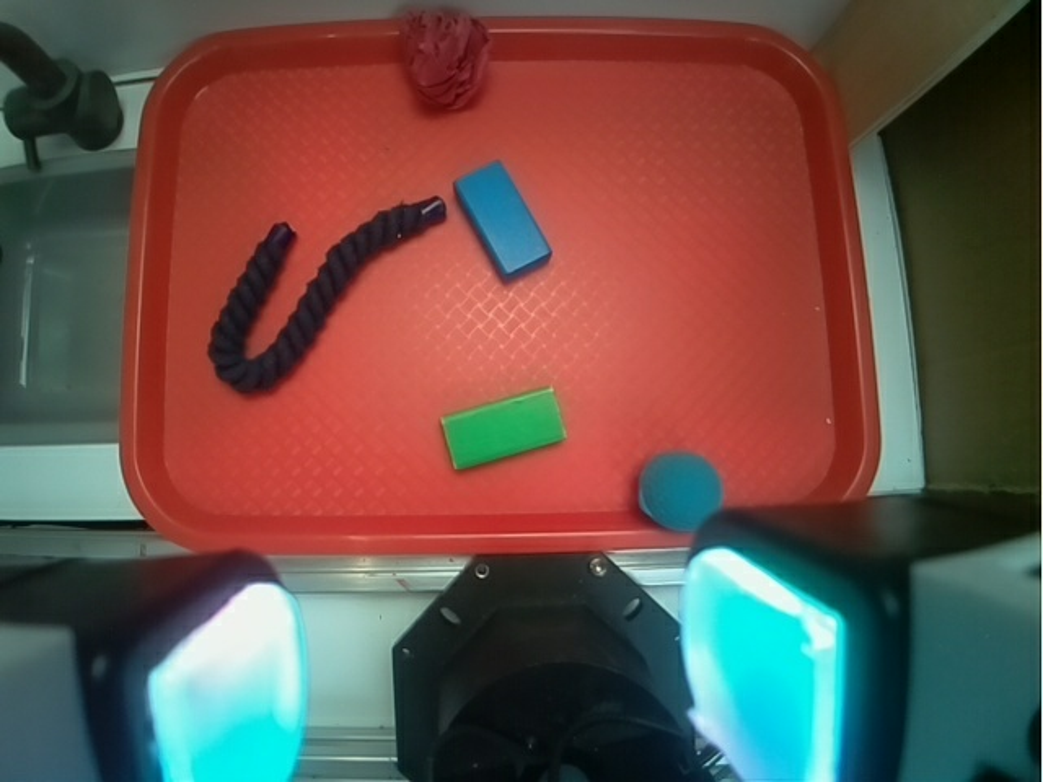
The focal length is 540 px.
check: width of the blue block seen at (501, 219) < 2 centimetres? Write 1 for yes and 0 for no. 0
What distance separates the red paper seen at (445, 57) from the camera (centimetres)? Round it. Somewhere near 30 centimetres.
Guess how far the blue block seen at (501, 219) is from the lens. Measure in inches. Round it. Roughly 12 inches from the viewpoint.
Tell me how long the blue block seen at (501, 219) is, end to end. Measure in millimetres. Estimated 66 millimetres.
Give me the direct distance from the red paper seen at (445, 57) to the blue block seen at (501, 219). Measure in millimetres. I get 100 millimetres.
